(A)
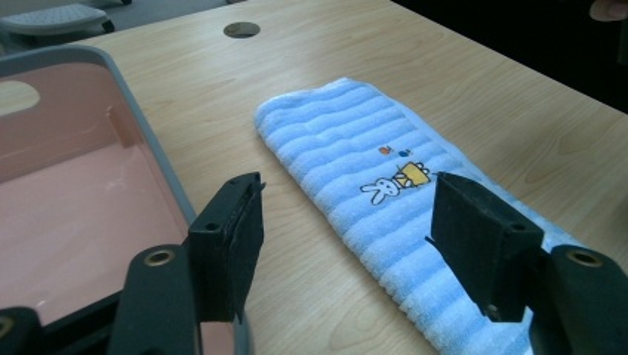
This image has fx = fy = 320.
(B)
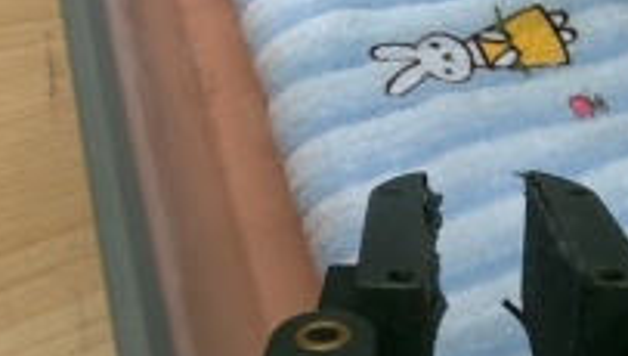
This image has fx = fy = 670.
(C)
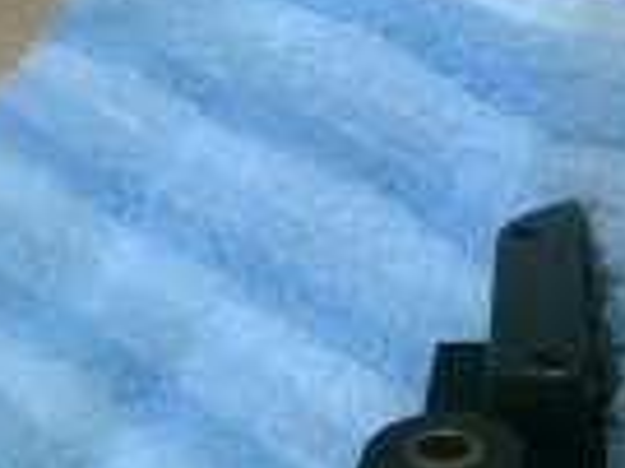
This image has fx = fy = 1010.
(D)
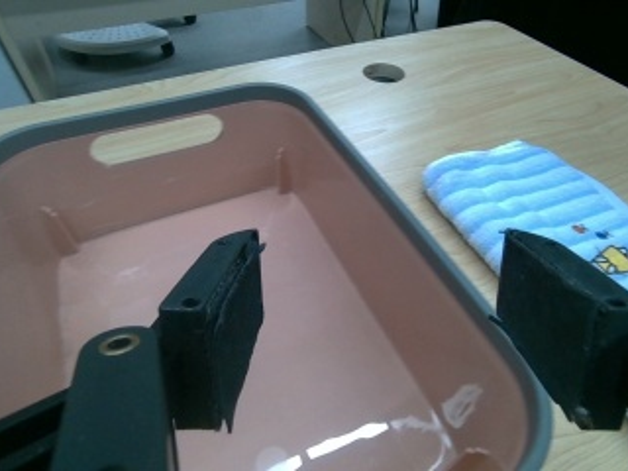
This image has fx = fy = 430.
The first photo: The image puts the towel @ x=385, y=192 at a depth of 9.3 inches.
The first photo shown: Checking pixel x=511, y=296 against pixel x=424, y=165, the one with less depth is pixel x=511, y=296.
